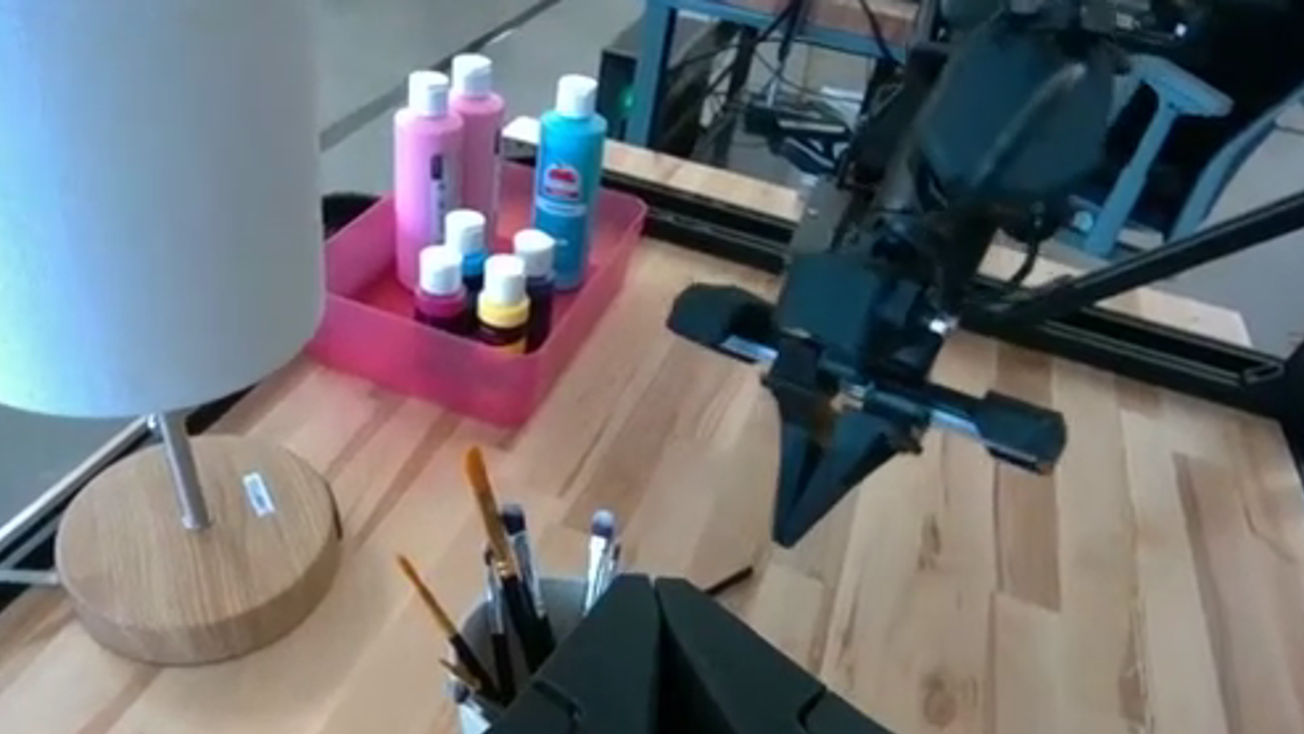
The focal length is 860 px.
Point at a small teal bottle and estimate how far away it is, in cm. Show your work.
Position in the image: (576, 130)
Edges: (557, 280), (579, 78)
Size in the image = √((579 − 557)² + (280 − 78)²) = 203 px
Physical size ≈ 14.9 cm
Depth = focal length × physical size ÷ size in the image = 860 × 14.9 ÷ 203 = 63.1 cm
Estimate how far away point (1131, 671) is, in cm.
49.5
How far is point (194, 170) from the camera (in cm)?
27.2
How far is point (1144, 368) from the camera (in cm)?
71.4
